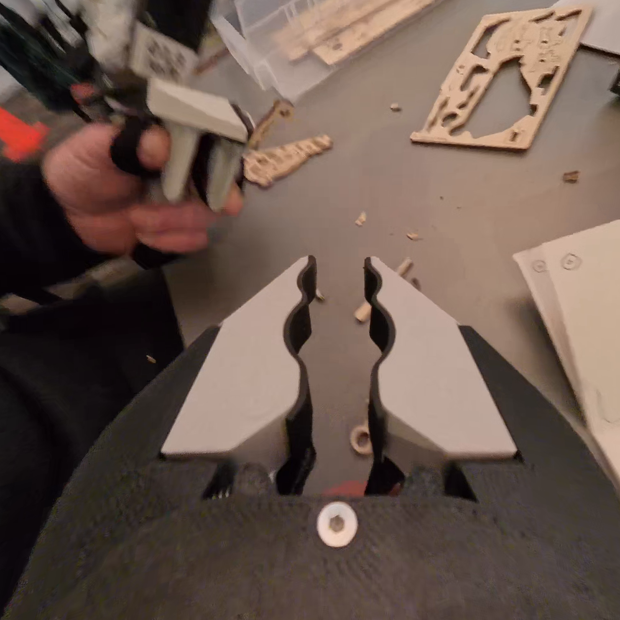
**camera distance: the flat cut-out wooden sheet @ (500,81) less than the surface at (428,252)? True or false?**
false

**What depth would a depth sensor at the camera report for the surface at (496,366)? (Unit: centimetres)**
7.8 cm

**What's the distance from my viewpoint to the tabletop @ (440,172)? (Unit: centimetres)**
24.1 cm

